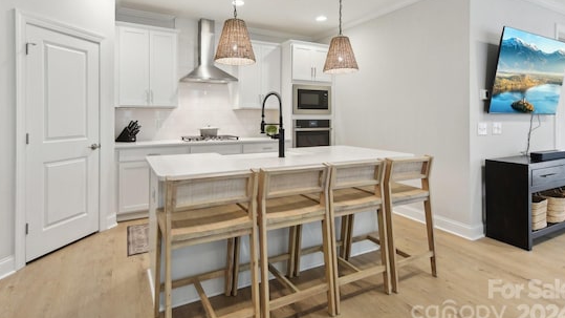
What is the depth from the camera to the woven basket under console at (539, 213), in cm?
295.3
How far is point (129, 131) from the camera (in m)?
3.811
